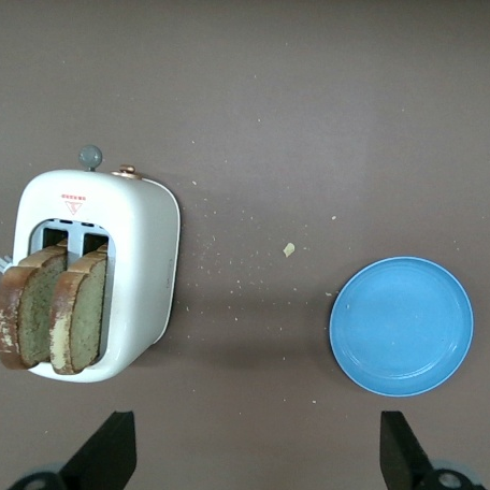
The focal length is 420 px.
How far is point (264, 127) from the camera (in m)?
0.56
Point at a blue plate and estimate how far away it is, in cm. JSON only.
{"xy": [402, 314], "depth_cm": 58.8}
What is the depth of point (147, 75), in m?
0.55
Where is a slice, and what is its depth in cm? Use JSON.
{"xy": [27, 285], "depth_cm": 36.3}
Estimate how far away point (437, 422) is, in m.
0.61
